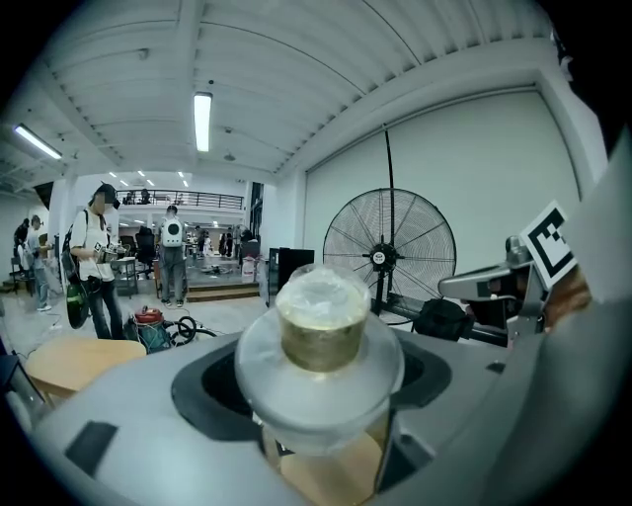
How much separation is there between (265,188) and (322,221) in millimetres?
3152

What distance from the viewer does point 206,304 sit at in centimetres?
228.5

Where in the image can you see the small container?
[321, 332]

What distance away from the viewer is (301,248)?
292.7 centimetres

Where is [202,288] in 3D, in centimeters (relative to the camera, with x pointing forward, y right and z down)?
(257.8, -231.6, 70.0)

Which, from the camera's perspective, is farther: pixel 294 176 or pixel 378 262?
pixel 294 176

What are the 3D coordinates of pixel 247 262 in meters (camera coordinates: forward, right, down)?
(3.402, -1.662, 0.205)

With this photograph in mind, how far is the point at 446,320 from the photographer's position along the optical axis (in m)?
0.873

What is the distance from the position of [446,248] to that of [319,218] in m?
2.111

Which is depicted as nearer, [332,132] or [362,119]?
[362,119]

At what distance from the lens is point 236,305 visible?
2.430 metres

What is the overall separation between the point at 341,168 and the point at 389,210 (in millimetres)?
1666

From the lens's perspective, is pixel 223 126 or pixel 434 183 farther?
pixel 223 126

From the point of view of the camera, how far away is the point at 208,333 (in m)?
1.466

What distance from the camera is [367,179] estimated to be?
171.8cm

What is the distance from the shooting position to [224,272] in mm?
3719

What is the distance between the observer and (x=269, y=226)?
13.563 feet

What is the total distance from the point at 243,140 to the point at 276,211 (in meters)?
1.805
